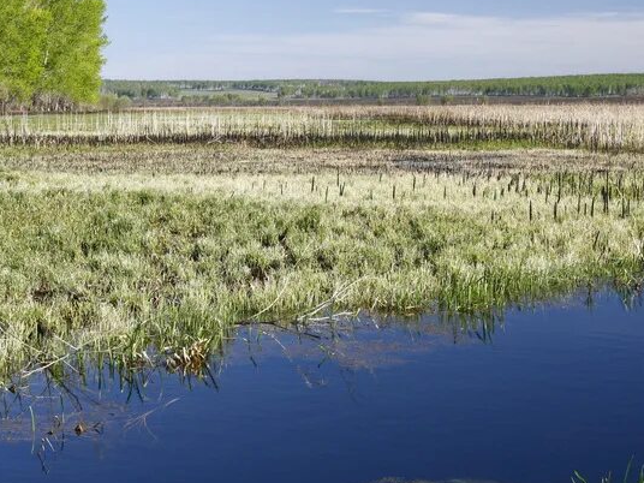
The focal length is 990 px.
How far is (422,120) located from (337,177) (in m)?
39.6

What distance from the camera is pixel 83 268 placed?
1305 centimetres

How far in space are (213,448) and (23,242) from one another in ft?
25.8

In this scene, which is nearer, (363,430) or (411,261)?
(363,430)

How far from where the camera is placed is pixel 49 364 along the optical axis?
9169 millimetres

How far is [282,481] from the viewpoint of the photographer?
6827 mm

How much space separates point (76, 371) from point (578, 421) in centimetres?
457

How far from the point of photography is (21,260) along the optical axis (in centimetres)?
1318

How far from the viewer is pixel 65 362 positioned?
9389mm

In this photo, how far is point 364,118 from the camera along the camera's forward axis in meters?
71.7

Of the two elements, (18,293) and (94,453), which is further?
(18,293)

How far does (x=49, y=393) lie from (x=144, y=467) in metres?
2.02

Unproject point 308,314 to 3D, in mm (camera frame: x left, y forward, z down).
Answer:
(161, 11557, 845)

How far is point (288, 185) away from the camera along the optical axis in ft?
75.4

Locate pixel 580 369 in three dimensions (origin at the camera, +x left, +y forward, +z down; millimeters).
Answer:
(-2502, 9655, 1237)

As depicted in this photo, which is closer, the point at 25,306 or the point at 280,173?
the point at 25,306

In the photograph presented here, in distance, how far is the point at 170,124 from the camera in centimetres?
5077

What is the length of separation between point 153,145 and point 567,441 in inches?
1384

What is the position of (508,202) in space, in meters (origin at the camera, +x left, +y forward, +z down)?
(-3.74, 19.98, -0.78)

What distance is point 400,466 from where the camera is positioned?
23.1 feet

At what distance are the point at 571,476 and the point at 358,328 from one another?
4.60 meters

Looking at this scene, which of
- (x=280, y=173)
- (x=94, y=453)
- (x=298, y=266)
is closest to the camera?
(x=94, y=453)

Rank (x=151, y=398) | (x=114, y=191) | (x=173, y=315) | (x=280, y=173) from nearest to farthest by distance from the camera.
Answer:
(x=151, y=398) < (x=173, y=315) < (x=114, y=191) < (x=280, y=173)
